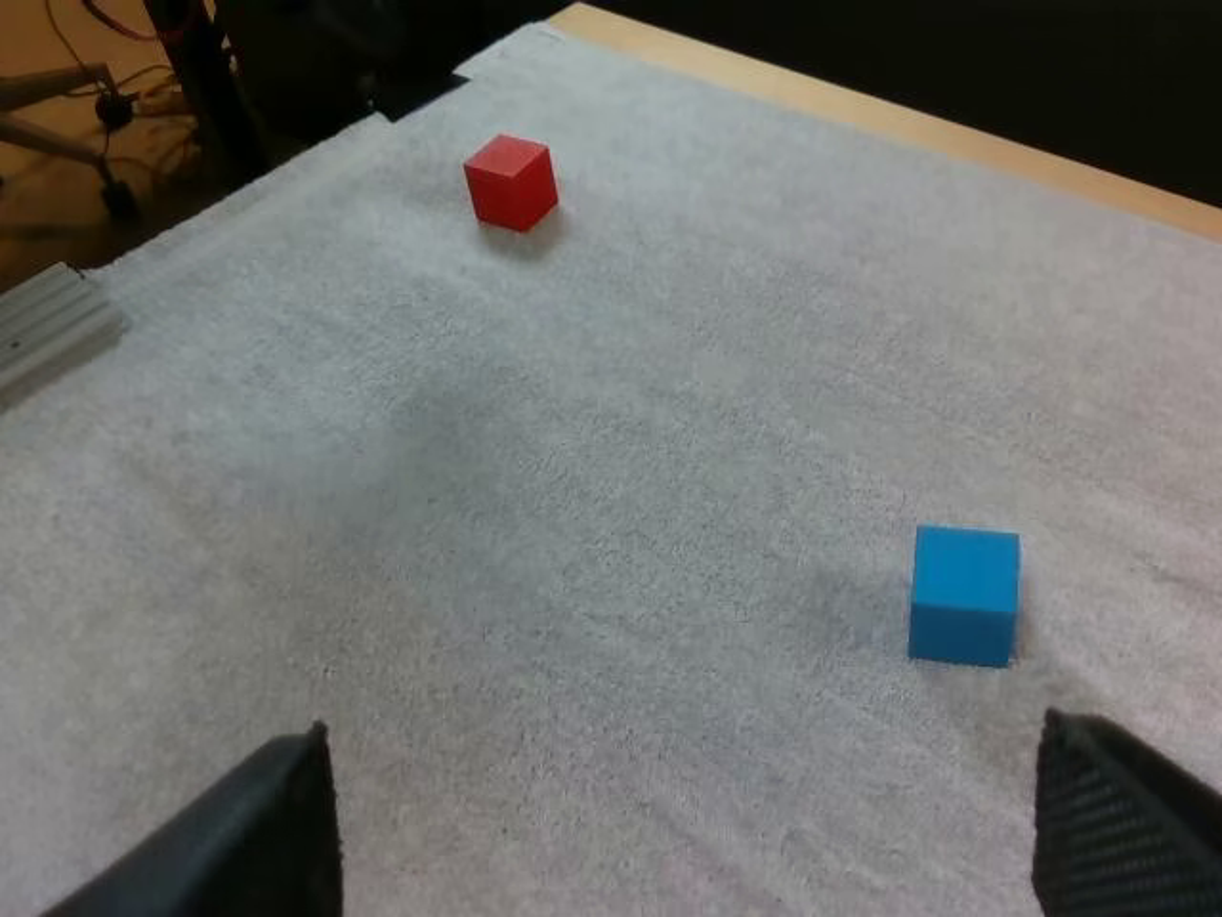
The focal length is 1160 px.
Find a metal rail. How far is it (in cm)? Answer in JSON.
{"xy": [48, 319], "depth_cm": 69.3}
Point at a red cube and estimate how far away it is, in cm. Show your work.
Location: (510, 180)
Edge pixels: (501, 134), (521, 231)
Size in pixels = √((521 - 501)² + (231 - 134)²) = 99 px
Real size ≈ 6.3 cm
Depth = focal length · real size / size in pixels = 1160 · 6.3 / 99 = 73.8 cm
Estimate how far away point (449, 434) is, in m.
0.61
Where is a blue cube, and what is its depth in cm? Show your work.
Location: (963, 597)
Edge pixels: (959, 664), (972, 527)
Size in pixels = √((972 - 959)² + (664 - 527)²) = 138 px
Real size ≈ 5.6 cm
Depth = focal length · real size / size in pixels = 1160 · 5.6 / 138 = 47.1 cm
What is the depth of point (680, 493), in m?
0.56
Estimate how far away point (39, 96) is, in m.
2.36
